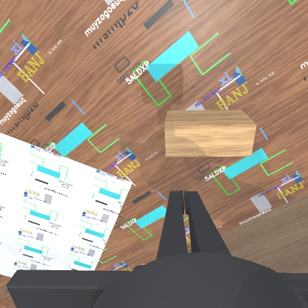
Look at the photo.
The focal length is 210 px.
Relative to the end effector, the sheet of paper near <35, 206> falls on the left.
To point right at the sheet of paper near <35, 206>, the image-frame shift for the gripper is down.
